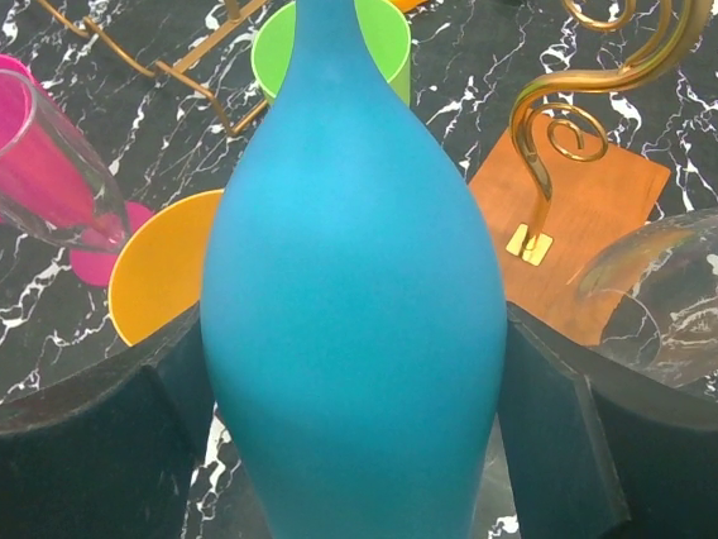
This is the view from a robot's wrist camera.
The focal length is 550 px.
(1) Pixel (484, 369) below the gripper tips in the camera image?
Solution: Yes.
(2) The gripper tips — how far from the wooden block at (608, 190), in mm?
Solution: The distance from the fingertips to the wooden block at (608, 190) is 306 millimeters.
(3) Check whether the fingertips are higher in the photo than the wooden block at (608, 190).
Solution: No.
